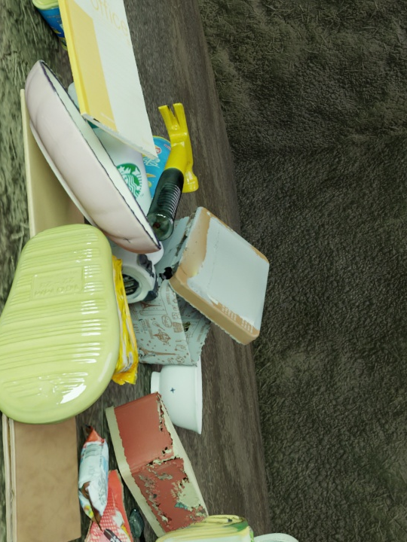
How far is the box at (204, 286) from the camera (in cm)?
90.1
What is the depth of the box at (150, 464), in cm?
74.8
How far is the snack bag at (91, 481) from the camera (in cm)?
60.7
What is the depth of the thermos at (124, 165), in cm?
75.5
